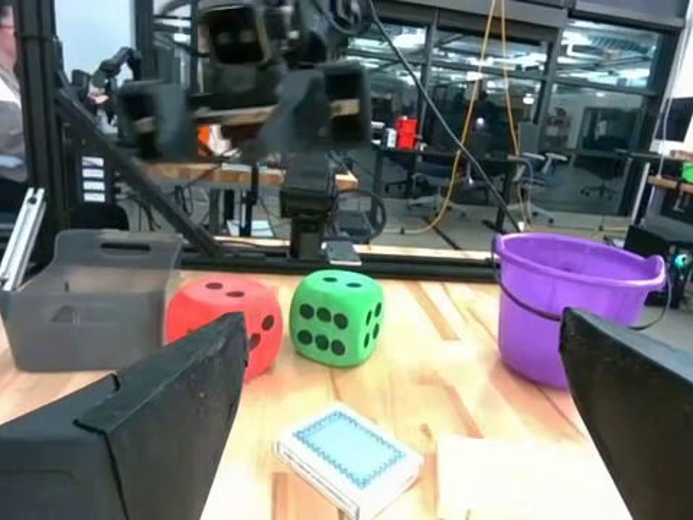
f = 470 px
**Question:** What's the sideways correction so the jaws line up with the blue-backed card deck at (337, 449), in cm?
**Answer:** That's 3.2 cm to the left.

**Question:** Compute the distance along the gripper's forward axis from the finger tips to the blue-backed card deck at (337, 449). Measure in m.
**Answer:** Around 0.174 m forward.

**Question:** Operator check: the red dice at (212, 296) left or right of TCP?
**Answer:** The answer is left.

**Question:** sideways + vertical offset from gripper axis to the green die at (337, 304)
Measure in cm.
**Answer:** Move 4.0 cm to the left and 15.0 cm down.

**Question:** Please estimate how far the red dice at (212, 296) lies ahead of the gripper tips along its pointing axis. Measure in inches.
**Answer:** Around 11.3 in forward.

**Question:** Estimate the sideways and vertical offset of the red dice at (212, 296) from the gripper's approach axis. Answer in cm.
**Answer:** To line the gripper up with the red dice at (212, 296) in its own frame, it should move 14.9 cm to the left and 12.8 cm down.

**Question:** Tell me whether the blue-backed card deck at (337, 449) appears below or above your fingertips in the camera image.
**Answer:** In the camera image, the blue-backed card deck at (337, 449) is below the fingertips.

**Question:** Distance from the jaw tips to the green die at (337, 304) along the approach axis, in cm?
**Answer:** Roughly 31.8 cm ahead of the tips.

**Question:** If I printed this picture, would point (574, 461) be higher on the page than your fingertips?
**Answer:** No.

